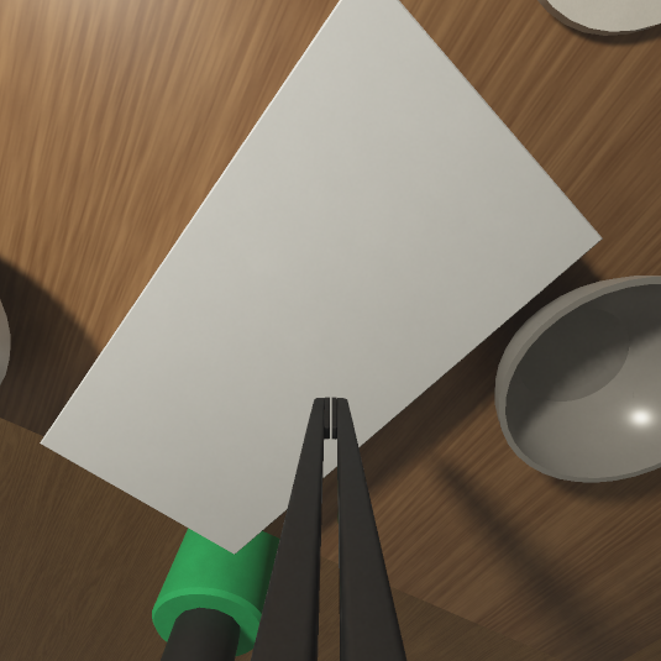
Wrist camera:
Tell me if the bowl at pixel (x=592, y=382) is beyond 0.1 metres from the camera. Yes
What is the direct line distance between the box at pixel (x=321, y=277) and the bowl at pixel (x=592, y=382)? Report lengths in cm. Around 16.7 centimetres
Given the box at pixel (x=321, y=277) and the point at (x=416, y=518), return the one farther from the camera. The point at (x=416, y=518)
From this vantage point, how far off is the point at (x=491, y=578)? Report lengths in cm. Around 27.0 centimetres
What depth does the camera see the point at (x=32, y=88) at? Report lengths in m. Around 0.151 metres
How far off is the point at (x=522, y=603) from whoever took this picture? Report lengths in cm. Around 28.1 centimetres
